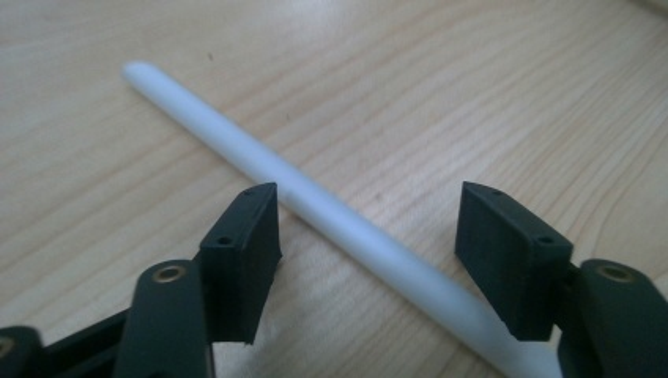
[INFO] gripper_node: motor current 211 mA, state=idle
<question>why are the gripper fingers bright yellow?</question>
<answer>They're not, they're black.</answer>
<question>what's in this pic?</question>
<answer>A white rod lies on a light wood-grain surface, with two black gripper fingers in the foreground.</answer>
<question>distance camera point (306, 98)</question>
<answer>About 140 mm.</answer>
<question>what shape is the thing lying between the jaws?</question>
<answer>It's long, straight and thin, like a rod.</answer>
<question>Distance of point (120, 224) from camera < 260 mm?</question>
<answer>Yes.</answer>
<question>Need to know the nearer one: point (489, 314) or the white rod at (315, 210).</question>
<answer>Point (489, 314).</answer>
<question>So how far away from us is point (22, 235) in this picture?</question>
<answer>About 116 mm.</answer>
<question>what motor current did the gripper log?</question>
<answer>The log shows a motor current of 211 mA.</answer>
